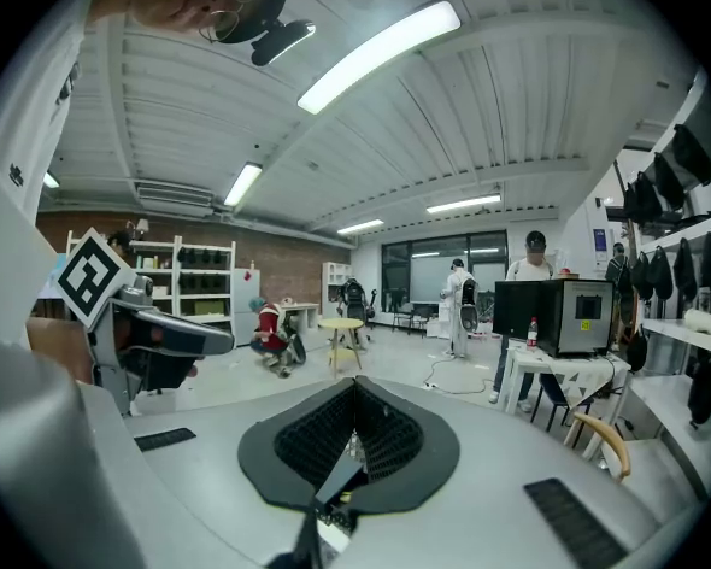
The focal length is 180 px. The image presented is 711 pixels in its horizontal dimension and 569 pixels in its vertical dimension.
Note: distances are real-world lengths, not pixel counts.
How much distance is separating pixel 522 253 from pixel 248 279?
5584mm

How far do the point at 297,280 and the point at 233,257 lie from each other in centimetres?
179.2

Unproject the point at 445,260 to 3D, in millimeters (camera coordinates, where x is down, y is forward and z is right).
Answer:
(-610, 4377, 2293)

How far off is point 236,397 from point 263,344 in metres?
0.80

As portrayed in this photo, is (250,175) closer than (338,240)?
Yes

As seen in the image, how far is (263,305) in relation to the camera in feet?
7.87

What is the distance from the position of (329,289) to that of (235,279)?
8.824 feet

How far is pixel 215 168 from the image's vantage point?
1985mm

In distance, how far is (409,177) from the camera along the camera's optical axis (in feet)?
8.43

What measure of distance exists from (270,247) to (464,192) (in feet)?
13.65

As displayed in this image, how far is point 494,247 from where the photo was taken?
357.9 cm

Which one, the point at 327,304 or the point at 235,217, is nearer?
the point at 235,217

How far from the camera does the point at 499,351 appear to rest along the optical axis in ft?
8.56

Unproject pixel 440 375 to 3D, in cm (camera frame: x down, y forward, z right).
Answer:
(119.0, 211.0, 111.9)

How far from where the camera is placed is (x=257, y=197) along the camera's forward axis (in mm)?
2986

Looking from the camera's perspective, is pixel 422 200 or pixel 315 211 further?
pixel 315 211

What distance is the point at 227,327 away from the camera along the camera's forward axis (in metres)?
2.96

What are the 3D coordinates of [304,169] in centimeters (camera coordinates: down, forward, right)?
(-168.6, 236.4, -74.2)

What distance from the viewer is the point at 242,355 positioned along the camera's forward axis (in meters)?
2.65

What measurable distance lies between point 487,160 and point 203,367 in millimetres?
4930

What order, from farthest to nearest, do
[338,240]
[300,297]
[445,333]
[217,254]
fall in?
[338,240], [300,297], [445,333], [217,254]

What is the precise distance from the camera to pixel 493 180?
1.98 metres

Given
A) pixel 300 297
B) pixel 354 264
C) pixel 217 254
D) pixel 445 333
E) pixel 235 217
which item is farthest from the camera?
pixel 354 264
